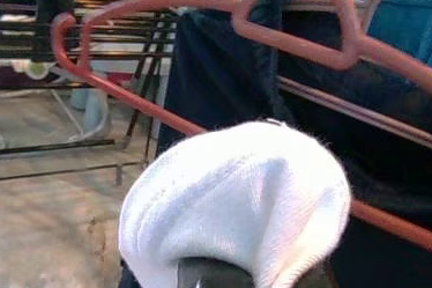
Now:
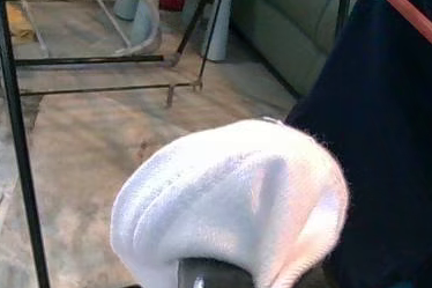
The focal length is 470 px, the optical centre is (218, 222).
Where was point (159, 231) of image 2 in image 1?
moved
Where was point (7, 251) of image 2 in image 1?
out of view
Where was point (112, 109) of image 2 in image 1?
[64, 190]
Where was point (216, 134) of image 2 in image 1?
on the gripper
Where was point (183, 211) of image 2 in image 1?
moved
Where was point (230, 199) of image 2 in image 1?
moved
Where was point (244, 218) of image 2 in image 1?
moved
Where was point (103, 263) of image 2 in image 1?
out of view
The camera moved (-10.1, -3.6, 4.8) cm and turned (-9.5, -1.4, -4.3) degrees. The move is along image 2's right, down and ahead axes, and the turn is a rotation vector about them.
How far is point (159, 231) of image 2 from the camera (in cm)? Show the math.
Match in image 1: it moved, so can't triangulate
Depth: about 8.1 cm
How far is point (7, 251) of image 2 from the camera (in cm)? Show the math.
Match in image 1: out of view, so can't triangulate
Depth: about 87.9 cm
